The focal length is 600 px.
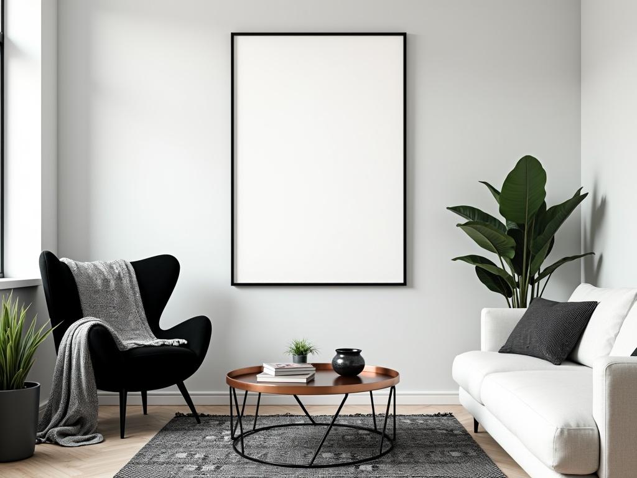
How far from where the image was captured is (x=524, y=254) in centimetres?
375

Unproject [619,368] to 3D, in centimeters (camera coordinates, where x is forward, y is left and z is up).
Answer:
(193, -97, -41)

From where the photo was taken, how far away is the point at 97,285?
371 centimetres

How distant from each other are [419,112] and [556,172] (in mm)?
1045

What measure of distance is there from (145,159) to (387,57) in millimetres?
1829

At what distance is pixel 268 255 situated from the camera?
419cm

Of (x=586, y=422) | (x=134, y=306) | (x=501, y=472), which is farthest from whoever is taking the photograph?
(x=134, y=306)

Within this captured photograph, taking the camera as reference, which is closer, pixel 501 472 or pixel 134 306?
pixel 501 472

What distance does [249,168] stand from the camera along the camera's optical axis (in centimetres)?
420

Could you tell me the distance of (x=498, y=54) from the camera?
422 cm

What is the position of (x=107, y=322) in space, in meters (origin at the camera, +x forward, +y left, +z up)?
(3.68, 1.29, -0.51)

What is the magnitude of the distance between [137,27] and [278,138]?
1.26 meters

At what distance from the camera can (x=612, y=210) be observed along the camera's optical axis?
3.72 metres

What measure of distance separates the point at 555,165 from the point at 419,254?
1.14 m

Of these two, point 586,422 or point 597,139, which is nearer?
point 586,422

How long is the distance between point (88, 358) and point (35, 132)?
65.7 inches

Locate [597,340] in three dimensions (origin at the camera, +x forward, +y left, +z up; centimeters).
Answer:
(287, -133, -48)

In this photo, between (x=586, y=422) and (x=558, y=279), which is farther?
(x=558, y=279)

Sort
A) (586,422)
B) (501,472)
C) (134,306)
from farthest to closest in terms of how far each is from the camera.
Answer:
(134,306) → (501,472) → (586,422)

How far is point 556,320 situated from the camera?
3104 millimetres

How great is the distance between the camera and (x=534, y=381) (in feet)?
8.18

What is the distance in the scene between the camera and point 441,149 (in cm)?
421

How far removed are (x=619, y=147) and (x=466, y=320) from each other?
1470 millimetres
